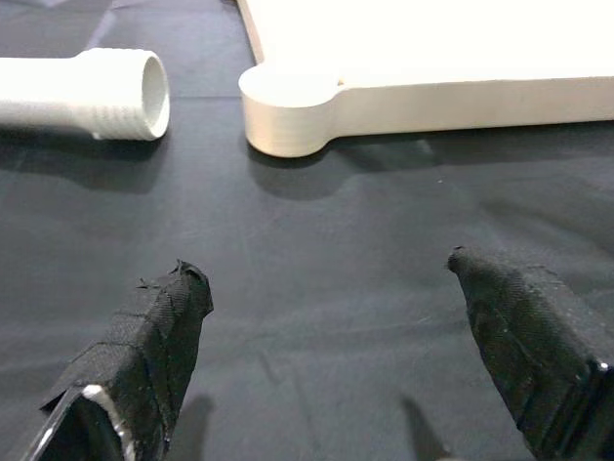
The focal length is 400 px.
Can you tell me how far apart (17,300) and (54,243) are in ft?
0.12

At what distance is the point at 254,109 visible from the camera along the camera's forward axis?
0.26m

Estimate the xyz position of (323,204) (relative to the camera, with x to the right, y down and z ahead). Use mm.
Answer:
(10, -16, 252)

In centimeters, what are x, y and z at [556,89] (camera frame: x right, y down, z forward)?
(18.3, -10.3, 28.6)

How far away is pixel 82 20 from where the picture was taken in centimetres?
43.9

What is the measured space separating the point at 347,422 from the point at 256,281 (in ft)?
0.27

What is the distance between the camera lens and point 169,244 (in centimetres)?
22.2

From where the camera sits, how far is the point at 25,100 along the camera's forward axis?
250 millimetres

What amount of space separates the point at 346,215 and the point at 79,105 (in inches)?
7.14

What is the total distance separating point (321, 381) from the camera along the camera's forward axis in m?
0.17

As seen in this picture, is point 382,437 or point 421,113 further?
point 421,113

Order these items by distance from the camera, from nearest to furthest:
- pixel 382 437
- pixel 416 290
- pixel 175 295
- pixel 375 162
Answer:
pixel 175 295, pixel 382 437, pixel 416 290, pixel 375 162

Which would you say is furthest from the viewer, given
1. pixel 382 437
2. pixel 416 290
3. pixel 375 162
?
pixel 375 162

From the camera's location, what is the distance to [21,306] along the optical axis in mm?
190

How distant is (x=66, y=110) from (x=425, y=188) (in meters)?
0.24

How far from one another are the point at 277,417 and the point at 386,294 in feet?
0.27

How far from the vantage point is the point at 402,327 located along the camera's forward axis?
19.6 cm

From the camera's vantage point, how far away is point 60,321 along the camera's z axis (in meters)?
0.18

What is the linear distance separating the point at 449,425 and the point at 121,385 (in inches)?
5.78

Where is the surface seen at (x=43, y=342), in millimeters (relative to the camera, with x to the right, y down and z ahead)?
(-118, 50, 178)

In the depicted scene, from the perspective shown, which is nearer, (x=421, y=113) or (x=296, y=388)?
(x=296, y=388)

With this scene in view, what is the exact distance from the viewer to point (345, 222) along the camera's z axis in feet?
0.80

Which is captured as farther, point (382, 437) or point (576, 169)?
point (576, 169)
